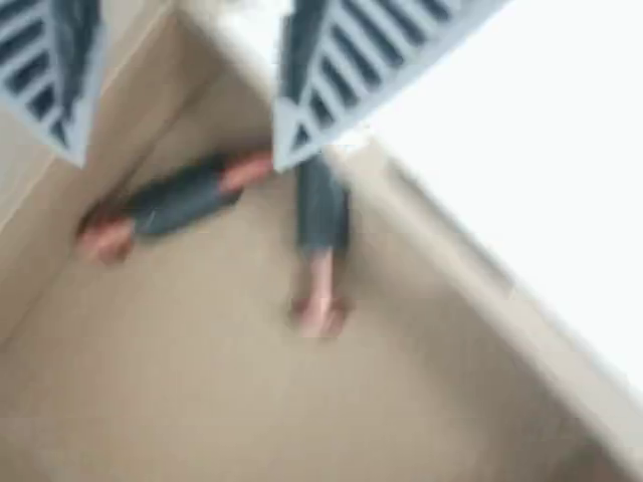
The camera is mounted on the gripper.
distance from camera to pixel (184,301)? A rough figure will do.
about 24 cm
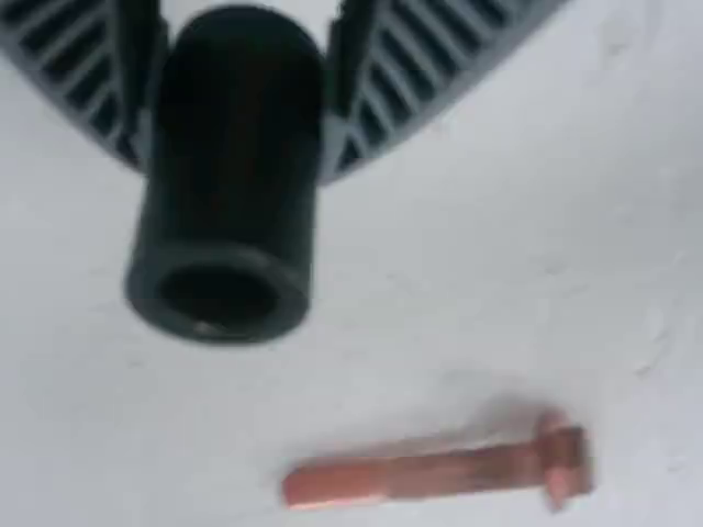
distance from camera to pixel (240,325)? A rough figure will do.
about 7 cm
